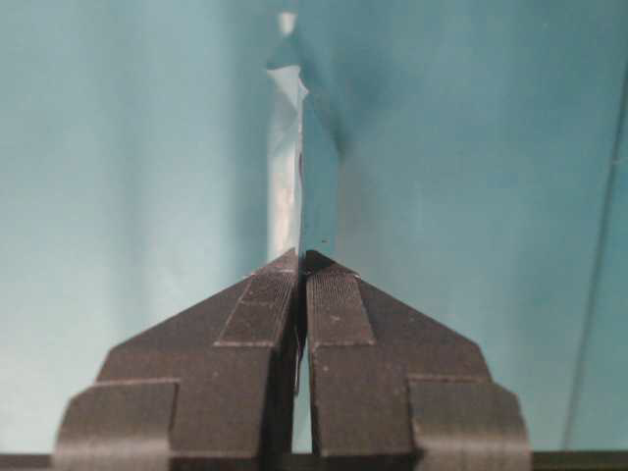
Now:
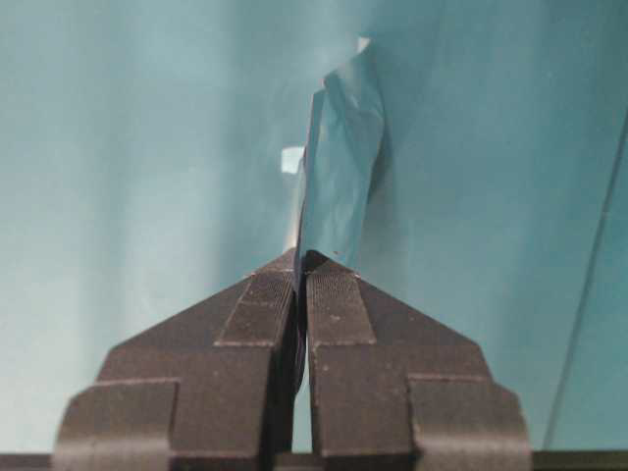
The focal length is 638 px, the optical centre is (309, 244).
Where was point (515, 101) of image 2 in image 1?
[507, 57]
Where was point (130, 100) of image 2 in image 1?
[131, 88]
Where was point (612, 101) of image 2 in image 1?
[608, 48]
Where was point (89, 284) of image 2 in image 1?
[110, 267]
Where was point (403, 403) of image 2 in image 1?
on the gripper
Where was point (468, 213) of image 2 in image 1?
[470, 173]
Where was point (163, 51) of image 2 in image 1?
[158, 38]
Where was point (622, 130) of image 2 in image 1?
[621, 77]
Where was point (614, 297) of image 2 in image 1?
out of view
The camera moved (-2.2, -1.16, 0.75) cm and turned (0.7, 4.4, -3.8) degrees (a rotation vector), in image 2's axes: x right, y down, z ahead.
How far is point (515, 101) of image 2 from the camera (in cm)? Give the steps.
In image 1: (507, 57)
Lens distortion: small
Without the rotation = (507, 57) rotated by (-0.7, -4.4, 3.8) degrees = (465, 81)
Parallax in x = 465 - 515 = -50 px
Pixels from centre = 465 - 309 = 156 px
Depth = (focal length × move right - pixels from centre × move ahead) / parallax = (638 × (-2.2) - 156 × 0.75) / (-50) = (-1403.6 - 117) / (-50) = -1520.6 / (-50) = 30.4 cm
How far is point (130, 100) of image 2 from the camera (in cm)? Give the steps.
In image 1: (131, 88)
Lens distortion: small
Without the rotation = (131, 88) rotated by (-0.7, -4.4, 3.8) degrees = (88, 79)
Parallax in x = 88 - 130 = -42 px
Pixels from centre = 88 - 309 = -221 px
Depth = (focal length × move right - pixels from centre × move ahead) / parallax = (638 × (-2.2) - (-221) × 0.75) / (-42) = (-1403.6 - (-165.75)) / (-42) = -1237.85 / (-42) = 29.5 cm
